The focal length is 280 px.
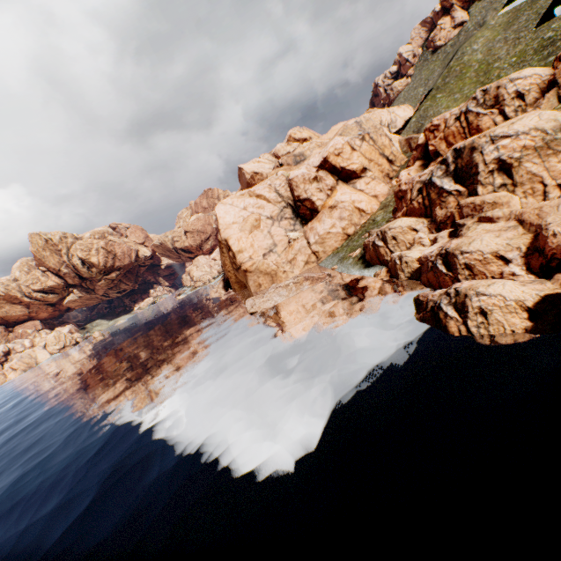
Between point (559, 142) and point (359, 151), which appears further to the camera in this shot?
point (359, 151)

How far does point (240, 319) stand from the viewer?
40.1 meters

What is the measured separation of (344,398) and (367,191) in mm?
50757

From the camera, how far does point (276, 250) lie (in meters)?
59.7

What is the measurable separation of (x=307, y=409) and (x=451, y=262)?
47.9 ft

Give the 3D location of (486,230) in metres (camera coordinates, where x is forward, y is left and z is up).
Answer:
(21.09, -15.45, 3.76)

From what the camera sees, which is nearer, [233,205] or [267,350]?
[267,350]

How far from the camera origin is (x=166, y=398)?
84.9 ft

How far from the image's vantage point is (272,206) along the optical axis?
63133 millimetres

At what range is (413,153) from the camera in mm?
58441

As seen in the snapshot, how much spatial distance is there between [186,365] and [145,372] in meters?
8.56

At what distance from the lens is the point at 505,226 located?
65.4 feet

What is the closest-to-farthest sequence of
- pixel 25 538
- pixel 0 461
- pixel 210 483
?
pixel 210 483, pixel 25 538, pixel 0 461

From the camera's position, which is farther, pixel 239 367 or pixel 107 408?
pixel 107 408

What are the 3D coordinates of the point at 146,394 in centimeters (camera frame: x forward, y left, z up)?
(2892, 1371, -1173)

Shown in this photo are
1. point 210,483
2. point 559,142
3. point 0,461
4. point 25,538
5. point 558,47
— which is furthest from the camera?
point 558,47

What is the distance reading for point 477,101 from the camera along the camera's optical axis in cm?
4443

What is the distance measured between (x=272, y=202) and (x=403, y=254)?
4138 cm

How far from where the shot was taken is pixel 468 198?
24.9m

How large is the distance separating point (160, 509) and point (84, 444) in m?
15.6

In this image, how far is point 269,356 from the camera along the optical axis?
81.1ft

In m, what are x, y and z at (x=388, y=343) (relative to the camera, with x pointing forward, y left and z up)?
(18.38, -7.07, -4.14)

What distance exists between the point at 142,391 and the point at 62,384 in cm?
3474
